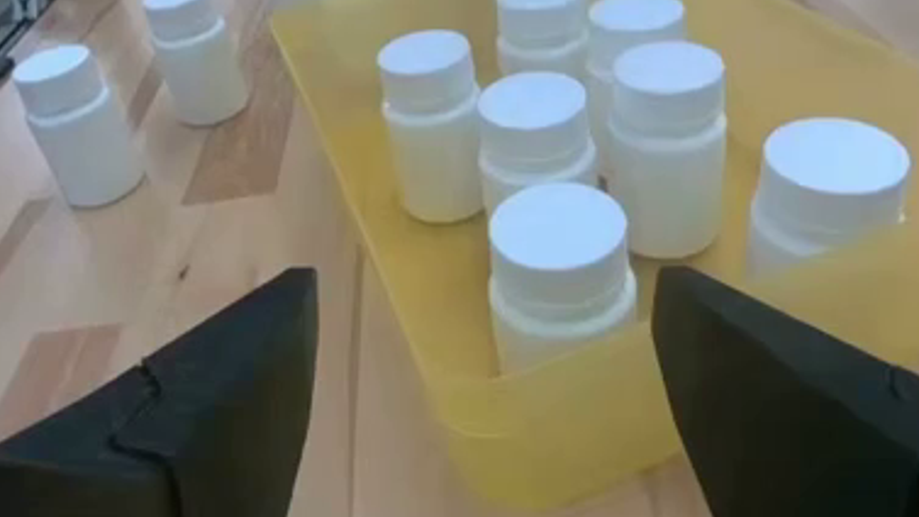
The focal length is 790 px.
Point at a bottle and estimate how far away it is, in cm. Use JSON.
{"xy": [666, 110], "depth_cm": 25.5}
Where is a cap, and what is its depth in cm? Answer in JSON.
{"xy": [422, 59], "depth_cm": 29.8}
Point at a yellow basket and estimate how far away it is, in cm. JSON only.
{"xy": [559, 427], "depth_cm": 19.6}
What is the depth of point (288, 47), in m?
0.367
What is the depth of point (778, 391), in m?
0.075
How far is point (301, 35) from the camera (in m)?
0.371
